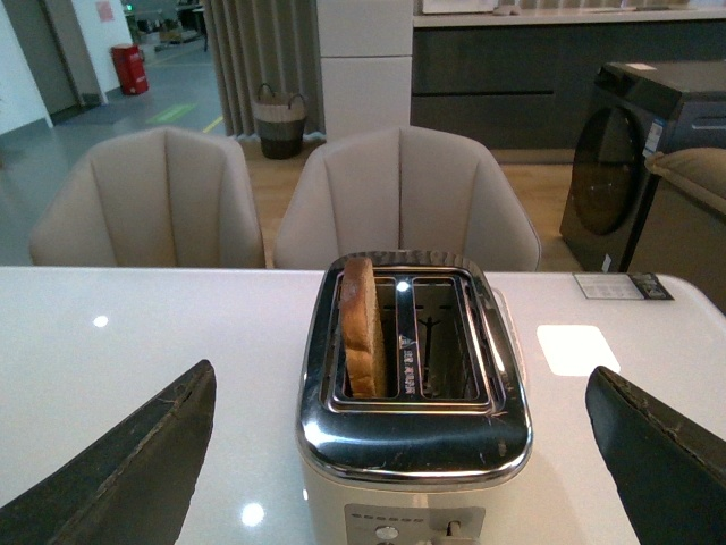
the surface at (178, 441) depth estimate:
0.082 metres
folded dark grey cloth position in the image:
Not visible
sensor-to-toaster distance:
0.303 metres
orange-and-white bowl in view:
0
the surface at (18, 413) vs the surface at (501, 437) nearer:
The surface at (501, 437)
